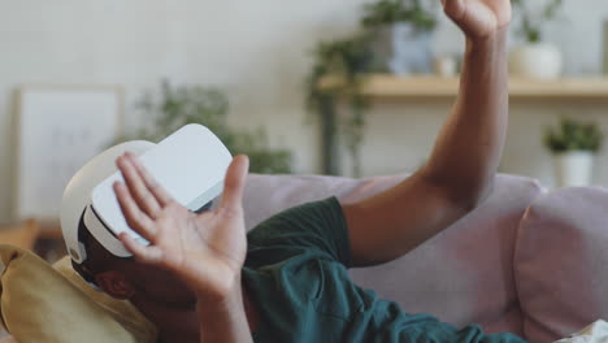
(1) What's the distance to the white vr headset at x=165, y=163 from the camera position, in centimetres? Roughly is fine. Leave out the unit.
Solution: 158
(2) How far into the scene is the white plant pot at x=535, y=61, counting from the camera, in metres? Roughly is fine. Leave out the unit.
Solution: 3.27
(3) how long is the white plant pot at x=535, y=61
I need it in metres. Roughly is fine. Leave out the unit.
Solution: 0.15
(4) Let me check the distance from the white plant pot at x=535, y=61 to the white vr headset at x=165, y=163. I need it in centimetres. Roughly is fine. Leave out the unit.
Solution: 191
